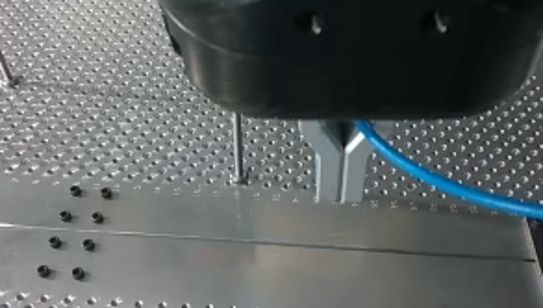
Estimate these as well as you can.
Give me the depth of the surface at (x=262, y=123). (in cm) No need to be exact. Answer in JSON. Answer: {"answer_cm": 64}
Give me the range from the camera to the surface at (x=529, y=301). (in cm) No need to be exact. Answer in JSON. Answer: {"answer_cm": 49}
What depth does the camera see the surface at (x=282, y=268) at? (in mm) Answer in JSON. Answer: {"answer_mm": 514}
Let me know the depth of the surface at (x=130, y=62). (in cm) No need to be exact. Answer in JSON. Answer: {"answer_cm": 71}
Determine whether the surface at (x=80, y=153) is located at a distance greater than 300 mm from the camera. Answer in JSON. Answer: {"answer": true}
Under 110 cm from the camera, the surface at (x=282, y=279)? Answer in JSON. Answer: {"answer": true}
